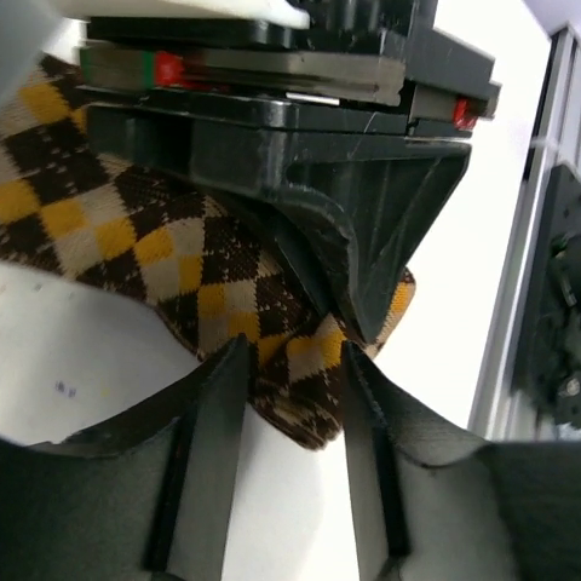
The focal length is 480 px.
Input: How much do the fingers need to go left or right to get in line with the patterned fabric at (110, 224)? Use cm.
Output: 6.1 to the left
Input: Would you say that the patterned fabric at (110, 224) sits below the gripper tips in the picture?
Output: no
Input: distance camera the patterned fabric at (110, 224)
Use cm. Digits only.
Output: 15.5
